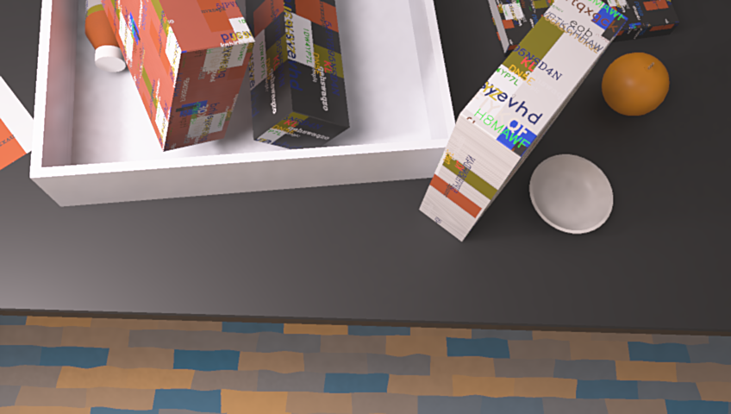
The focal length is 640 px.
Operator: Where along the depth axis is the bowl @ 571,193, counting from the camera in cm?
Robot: ~69 cm
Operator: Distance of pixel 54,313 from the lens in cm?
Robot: ~63 cm
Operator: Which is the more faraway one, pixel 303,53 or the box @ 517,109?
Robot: pixel 303,53
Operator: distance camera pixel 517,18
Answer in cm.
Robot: ~75 cm
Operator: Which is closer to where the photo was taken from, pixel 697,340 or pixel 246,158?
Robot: pixel 246,158
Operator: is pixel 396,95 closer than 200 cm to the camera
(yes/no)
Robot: yes
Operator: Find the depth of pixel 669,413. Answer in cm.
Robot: ~143 cm
